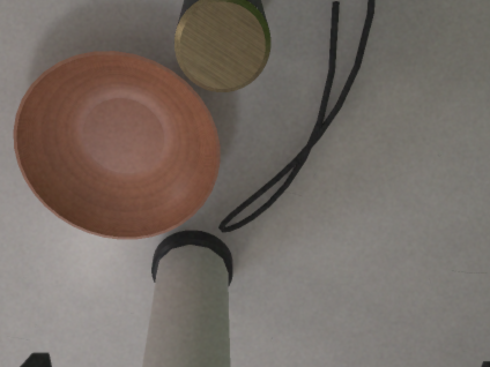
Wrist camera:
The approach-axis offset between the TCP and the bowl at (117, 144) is 41 cm.
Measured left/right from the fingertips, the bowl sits 11 cm to the left.
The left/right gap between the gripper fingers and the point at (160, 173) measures 7 cm to the left.
